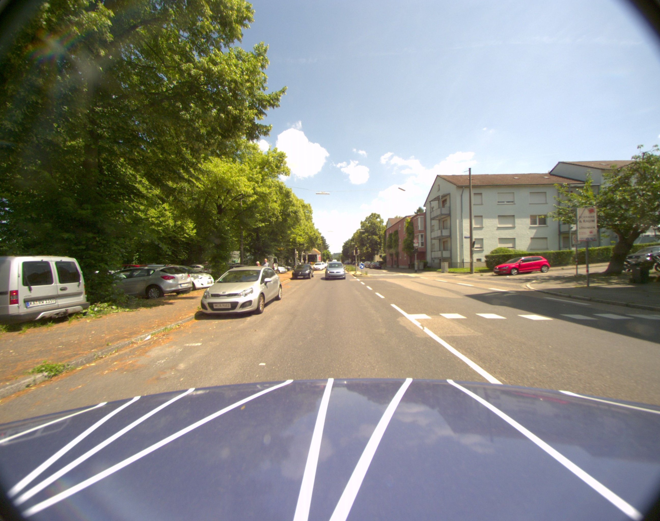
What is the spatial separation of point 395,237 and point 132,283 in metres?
42.6

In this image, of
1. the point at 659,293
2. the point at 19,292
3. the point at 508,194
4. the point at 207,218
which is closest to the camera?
the point at 19,292

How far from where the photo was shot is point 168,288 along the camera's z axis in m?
9.69

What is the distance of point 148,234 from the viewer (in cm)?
801

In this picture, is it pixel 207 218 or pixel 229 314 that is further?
pixel 207 218

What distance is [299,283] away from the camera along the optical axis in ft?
59.5

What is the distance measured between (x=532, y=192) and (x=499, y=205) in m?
4.39

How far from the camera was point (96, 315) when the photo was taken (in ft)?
22.2

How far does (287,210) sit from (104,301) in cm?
1777

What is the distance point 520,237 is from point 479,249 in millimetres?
5126

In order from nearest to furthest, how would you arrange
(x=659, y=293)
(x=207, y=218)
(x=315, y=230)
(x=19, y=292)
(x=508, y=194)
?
1. (x=19, y=292)
2. (x=659, y=293)
3. (x=207, y=218)
4. (x=508, y=194)
5. (x=315, y=230)

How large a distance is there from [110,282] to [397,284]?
14052 mm

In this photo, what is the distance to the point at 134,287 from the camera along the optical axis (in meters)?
9.58

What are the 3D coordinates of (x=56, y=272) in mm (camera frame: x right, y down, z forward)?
(-6890, 247, 5815)

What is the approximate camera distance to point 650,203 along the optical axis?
515 inches

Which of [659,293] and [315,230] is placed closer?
[659,293]

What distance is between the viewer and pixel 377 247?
76.1m

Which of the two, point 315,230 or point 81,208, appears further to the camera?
point 315,230

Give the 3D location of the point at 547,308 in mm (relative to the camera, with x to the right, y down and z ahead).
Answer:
(7053, 1485, 7569)

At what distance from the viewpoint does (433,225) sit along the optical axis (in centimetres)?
3447

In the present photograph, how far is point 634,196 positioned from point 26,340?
27.0m

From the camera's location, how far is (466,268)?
84.2ft

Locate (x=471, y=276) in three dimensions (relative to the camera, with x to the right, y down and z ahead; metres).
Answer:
(12.70, 1.21, 20.99)
